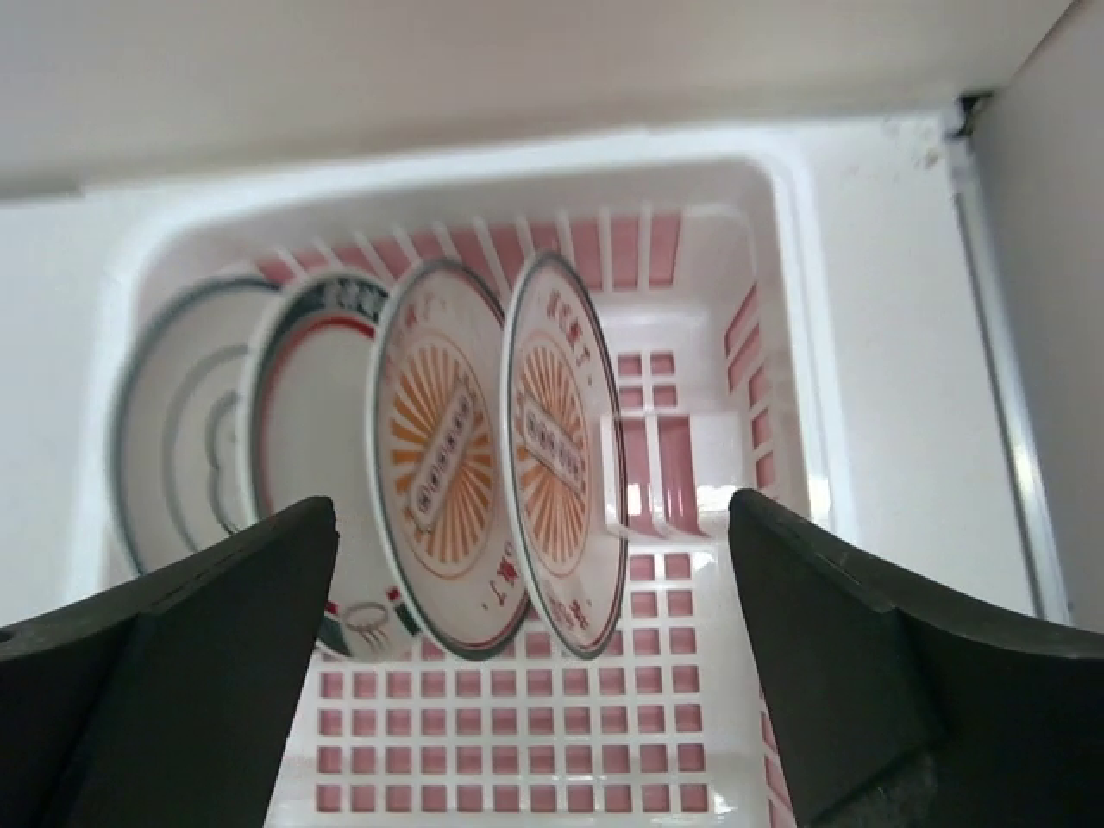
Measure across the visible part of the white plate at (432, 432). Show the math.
True size: about 16.0 cm
Opposite edges: (424, 262), (458, 654)
Size in the image = sqrt((458 - 424)^2 + (654 - 262)^2) = 393 px
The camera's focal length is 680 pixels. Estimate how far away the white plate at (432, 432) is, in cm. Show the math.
Depth = focal length * true size / size in the image = 680 * 16.0 / 393 = 27.7 cm
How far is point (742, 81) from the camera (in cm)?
43.5
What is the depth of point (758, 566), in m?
0.127
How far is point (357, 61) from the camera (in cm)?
39.8
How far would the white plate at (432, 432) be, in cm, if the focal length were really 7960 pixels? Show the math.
Depth = focal length * true size / size in the image = 7960 * 16.0 / 393 = 324.1 cm
